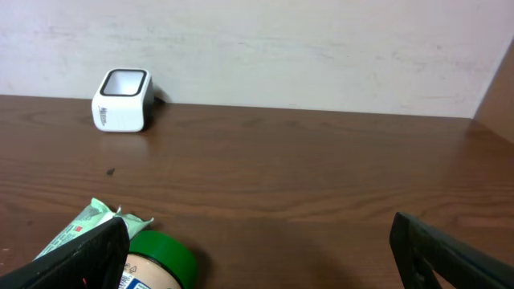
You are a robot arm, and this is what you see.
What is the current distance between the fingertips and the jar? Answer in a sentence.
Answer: The distance separating the jar from the fingertips is 135 mm.
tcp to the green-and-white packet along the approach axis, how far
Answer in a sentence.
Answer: Along where the gripper points, the separation between its tips and the green-and-white packet is 149 mm.
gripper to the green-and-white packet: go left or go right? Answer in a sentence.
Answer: Measured against the claw, the green-and-white packet lies left.
